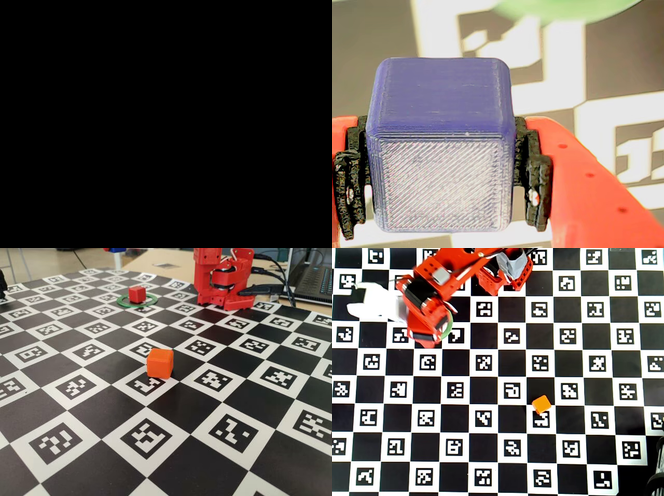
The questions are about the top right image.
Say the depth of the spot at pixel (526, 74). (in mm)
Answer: About 147 mm
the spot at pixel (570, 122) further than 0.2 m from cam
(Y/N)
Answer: N
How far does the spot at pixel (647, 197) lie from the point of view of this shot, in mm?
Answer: About 187 mm
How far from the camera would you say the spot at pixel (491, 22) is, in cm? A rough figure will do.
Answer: About 14 cm
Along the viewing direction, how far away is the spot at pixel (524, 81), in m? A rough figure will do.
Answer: About 0.15 m
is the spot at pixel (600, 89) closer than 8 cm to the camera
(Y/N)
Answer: N
